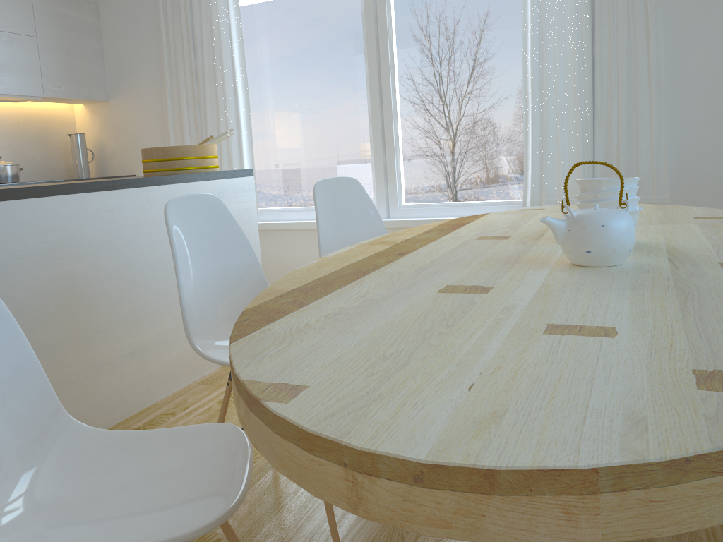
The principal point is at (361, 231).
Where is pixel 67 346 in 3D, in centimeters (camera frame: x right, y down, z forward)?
(-106, 41, 225)

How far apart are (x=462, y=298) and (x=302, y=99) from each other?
3559 millimetres

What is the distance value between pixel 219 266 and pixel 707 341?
4.59ft

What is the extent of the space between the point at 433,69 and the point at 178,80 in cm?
191

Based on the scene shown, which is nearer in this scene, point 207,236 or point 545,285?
point 545,285

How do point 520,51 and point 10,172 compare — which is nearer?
point 520,51

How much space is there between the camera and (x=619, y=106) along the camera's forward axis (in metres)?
3.43

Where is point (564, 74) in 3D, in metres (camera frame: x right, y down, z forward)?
(1.15, -0.89, 3.53)

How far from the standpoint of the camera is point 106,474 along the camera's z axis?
110cm

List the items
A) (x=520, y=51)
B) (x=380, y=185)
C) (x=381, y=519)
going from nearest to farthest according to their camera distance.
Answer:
1. (x=381, y=519)
2. (x=520, y=51)
3. (x=380, y=185)

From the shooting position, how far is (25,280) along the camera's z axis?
210cm

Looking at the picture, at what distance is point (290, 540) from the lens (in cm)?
162

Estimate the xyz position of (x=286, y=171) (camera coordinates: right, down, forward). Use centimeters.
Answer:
(-55, -44, 455)

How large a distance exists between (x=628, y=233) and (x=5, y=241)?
6.12ft

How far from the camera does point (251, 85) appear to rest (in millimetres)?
4570

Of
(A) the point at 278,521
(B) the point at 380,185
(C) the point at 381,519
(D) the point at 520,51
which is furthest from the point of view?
(B) the point at 380,185

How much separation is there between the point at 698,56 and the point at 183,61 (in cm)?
337

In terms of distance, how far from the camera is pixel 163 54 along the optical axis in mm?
4641

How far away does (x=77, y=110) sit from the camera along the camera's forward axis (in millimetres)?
5162

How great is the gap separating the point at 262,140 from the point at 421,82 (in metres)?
1.28

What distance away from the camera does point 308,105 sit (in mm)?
4404

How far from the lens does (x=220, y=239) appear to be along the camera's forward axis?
1902 millimetres

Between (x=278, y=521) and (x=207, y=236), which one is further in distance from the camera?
(x=207, y=236)
